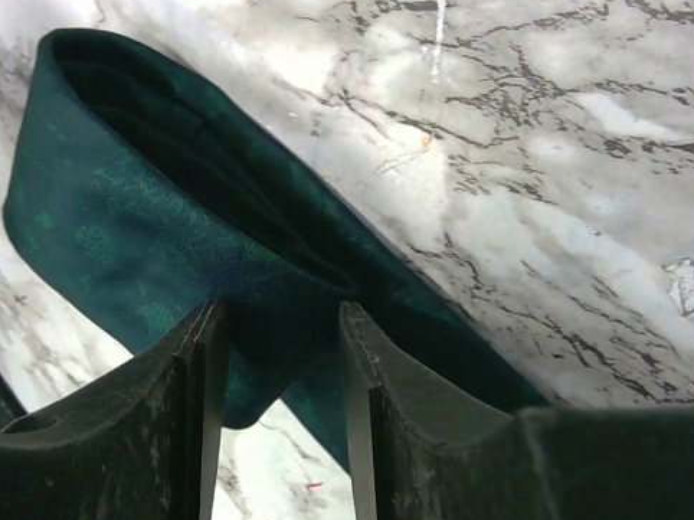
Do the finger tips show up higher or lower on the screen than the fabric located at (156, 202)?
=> lower
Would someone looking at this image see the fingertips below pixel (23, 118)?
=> yes
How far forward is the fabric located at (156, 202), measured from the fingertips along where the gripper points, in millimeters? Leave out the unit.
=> 20
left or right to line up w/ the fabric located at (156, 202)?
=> left
